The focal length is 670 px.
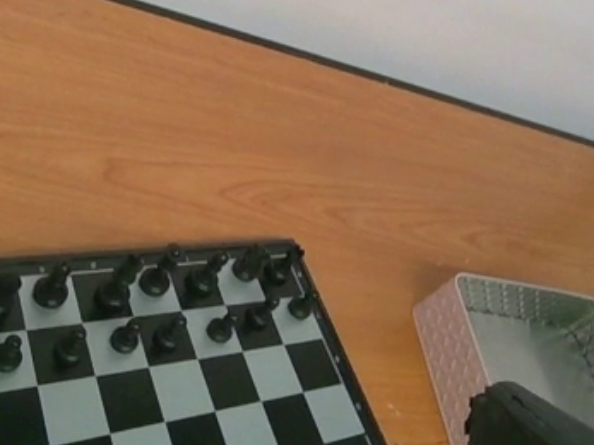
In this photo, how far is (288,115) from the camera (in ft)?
1.96

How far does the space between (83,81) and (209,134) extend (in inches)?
4.25

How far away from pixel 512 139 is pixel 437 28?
0.16 metres

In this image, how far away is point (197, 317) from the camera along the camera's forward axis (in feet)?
1.33

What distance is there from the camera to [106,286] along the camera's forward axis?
0.38 metres

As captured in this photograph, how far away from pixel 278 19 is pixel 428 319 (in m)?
0.34

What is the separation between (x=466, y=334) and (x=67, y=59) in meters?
0.35

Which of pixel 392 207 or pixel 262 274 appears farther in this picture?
pixel 392 207

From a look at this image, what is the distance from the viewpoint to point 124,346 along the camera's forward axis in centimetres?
36.5

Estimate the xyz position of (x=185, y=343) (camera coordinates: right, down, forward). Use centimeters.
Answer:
(-6.6, 7.1, 39.2)

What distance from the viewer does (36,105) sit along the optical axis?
456 millimetres

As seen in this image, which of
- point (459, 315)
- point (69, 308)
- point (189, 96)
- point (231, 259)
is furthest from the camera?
point (189, 96)

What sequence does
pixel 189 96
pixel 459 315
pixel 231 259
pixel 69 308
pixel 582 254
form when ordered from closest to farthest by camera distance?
pixel 69 308 → pixel 231 259 → pixel 459 315 → pixel 189 96 → pixel 582 254

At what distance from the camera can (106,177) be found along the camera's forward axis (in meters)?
0.45

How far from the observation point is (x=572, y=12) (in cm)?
73.9

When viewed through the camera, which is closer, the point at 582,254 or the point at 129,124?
the point at 129,124

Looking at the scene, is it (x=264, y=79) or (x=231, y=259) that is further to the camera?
(x=264, y=79)

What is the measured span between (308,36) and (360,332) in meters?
0.34

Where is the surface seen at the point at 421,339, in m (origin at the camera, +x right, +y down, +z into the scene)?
(0.090, 0.086, 0.516)

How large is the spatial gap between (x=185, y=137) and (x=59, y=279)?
0.20 metres

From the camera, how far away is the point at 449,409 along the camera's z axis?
480 mm

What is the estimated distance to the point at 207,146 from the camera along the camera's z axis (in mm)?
522

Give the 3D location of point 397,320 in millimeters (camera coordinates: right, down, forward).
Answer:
(73, 73, 519)
